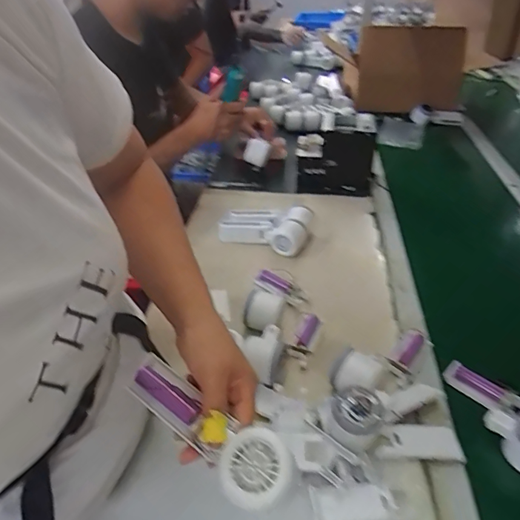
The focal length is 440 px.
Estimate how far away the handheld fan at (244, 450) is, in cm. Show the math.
Endpoints: (144, 358), (283, 497)
True span ≈ 16.4 cm
Span in pixels = √((283 − 144)² + (497 − 358)²) = 197 px
Depth = focal length × true span ÷ span in pixels = 440 × 16.4 ÷ 197 = 36.6 cm
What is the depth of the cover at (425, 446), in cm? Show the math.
Endpoints: (374, 452), (464, 456)
True span ≈ 10.8 cm
Span in pixels = √((464 − 374)² + (456 − 452)²) = 90 px
Depth = focal length × true span ÷ span in pixels = 440 × 10.8 ÷ 90 = 52.8 cm
